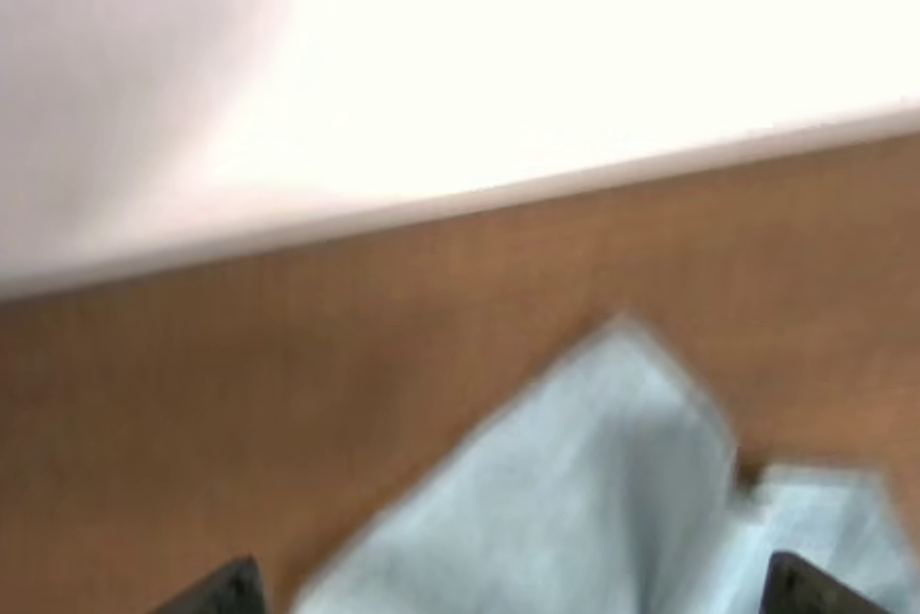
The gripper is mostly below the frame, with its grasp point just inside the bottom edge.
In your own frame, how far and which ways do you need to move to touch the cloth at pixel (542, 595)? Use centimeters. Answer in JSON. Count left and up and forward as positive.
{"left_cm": -0.7, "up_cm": -7.2, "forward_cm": 6.8}

